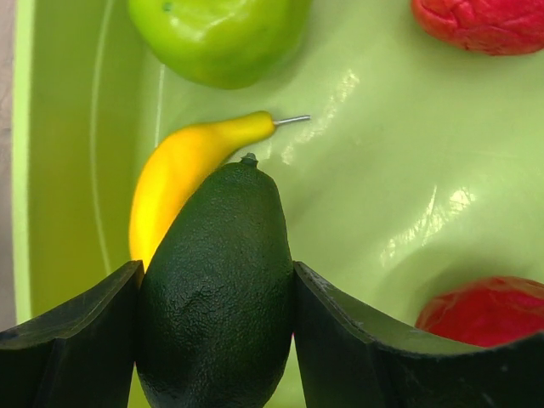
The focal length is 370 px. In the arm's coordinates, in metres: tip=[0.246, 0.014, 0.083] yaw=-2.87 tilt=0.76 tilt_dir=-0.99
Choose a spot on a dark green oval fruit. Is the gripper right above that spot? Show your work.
Dark green oval fruit: pixel (216, 340)
Where the gripper would land: (218, 274)
Gap right in the picture: about 0.012 m
Gap up in the picture: about -0.009 m
Picture right, in the arm's axes = (cos(yaw), sin(yaw)) = (cos(-2.87), sin(-2.87)) = (-0.963, -0.268)
Picture up, in the arm's axes = (-sin(yaw), cos(yaw)) = (0.268, -0.963)
Move = gap right * picture right + gap up * picture up = 0.012 * (-0.963, -0.268) + (-0.009) * (0.268, -0.963) = (-0.014, 0.005) m
New position = tip + move = (0.246, 0.014) + (-0.014, 0.005) = (0.232, 0.019) m
Length of the move = sqrt((-0.014)^2 + 0.005^2) = 0.015 m
Lined up (within 0.02 m)? 0.015 < 0.02, so yes
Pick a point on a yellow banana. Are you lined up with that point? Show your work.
Yellow banana: pixel (183, 182)
Where the gripper would land: (218, 274)
Gap right in the picture: about -0.030 m
Gap up in the picture: about 0.035 m
Picture right, in the arm's axes = (cos(yaw), sin(yaw)) = (cos(-2.87), sin(-2.87)) = (-0.963, -0.268)
Picture up, in the arm's axes = (-sin(yaw), cos(yaw)) = (0.268, -0.963)
Move = gap right * picture right + gap up * picture up = -0.030 * (-0.963, -0.268) + 0.035 * (0.268, -0.963) = (0.038, -0.026) m
New position = tip + move = (0.246, 0.014) + (0.038, -0.026) = (0.284, -0.012) m
Length of the move = sqrt(0.038^2 + (-0.026)^2) = 0.046 m
Lined up (within 0.02 m)? 0.046 >= 0.02, so no
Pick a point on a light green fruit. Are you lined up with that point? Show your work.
Light green fruit: pixel (221, 34)
Where the gripper would land: (218, 274)
Gap right in the picture: about 0.002 m
Gap up in the picture: about 0.092 m
Picture right, in the arm's axes = (cos(yaw), sin(yaw)) = (cos(-2.87), sin(-2.87)) = (-0.963, -0.268)
Picture up, in the arm's axes = (-sin(yaw), cos(yaw)) = (0.268, -0.963)
Move = gap right * picture right + gap up * picture up = 0.002 * (-0.963, -0.268) + 0.092 * (0.268, -0.963) = (0.023, -0.089) m
New position = tip + move = (0.246, 0.014) + (0.023, -0.089) = (0.269, -0.075) m
Length of the move = sqrt(0.023^2 + (-0.089)^2) = 0.092 m
Lined up (within 0.02 m)? 0.092 >= 0.02, so no
